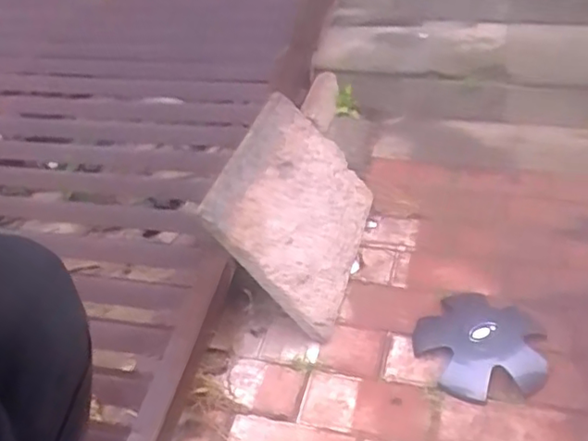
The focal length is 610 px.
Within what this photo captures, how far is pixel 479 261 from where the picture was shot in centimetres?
115.3

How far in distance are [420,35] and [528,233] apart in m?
0.70

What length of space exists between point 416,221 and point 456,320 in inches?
10.17

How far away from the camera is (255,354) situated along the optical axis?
0.99 m

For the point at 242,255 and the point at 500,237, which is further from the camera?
the point at 500,237

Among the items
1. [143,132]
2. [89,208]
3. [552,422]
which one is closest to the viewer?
[552,422]

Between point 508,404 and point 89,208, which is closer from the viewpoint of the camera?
point 508,404

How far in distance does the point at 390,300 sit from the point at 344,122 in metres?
0.51

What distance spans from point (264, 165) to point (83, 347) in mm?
636

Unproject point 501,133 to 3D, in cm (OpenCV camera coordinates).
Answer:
(51.1, -21.3, 149.6)

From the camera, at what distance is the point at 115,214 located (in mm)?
1133

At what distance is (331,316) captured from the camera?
998 millimetres

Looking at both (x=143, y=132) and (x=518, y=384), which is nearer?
(x=518, y=384)

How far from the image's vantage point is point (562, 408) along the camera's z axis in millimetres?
897

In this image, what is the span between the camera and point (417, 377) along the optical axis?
94.4cm

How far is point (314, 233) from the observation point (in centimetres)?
100.9

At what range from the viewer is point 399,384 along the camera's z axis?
0.94 metres

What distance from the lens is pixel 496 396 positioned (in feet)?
3.01

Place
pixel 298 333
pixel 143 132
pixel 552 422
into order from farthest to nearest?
pixel 143 132, pixel 298 333, pixel 552 422

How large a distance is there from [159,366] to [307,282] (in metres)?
0.27

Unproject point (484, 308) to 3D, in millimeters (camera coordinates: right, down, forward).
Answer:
(322, 148, 1026)

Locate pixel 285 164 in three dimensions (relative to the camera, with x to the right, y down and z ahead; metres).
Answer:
(-0.014, -0.095, 1.039)
